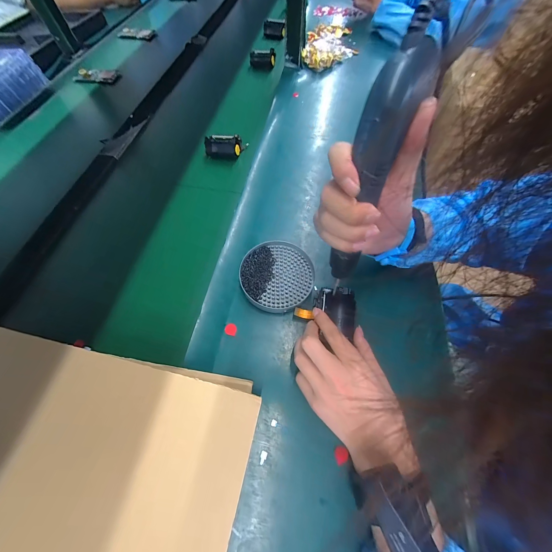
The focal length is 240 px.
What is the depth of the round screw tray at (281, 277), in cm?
36.7
